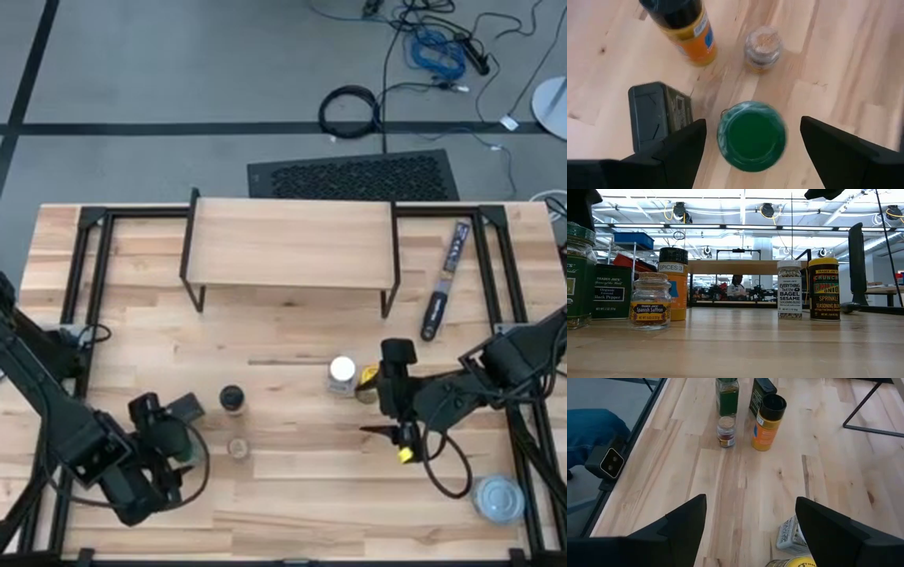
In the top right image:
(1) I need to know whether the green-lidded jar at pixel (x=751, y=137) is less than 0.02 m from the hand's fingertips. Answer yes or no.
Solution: yes
